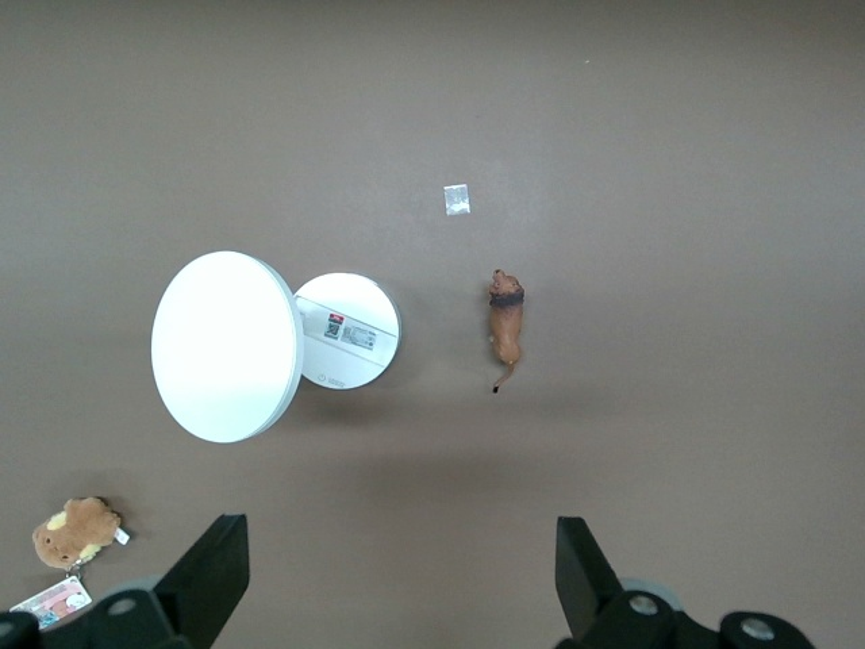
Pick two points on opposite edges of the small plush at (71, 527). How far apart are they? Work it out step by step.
Physical span ≈ 5.8 cm
Edges: (58, 513), (94, 554)
Span in pixels = √((94 - 58)² + (554 - 513)²) = 55 px
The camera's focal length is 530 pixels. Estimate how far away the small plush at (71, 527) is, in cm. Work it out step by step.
Depth = focal length · physical span / span in pixels = 530 · 5.8 / 55 = 55.9 cm
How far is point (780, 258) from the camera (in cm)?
54.5
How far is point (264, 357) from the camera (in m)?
0.305
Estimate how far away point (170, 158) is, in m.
0.542
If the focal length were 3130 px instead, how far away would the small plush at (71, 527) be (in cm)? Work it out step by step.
Depth = focal length · physical span / span in pixels = 3130 · 5.8 / 55 = 330.1 cm
